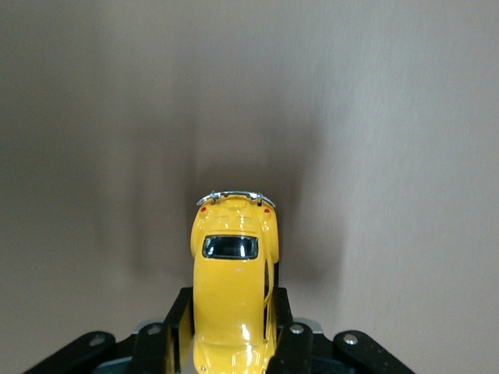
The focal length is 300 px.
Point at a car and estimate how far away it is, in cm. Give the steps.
Position in the image: (235, 238)
Opposite edges: (193, 282), (274, 282)
Size in the image = 274 - 193 = 81 px
Actual size ≈ 3.9 cm
Depth = focal length · actual size / size in the image = 300 · 3.9 / 81 = 14.4 cm
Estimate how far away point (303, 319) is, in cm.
16.4
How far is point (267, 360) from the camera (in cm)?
14.2
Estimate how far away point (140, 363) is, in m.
0.090
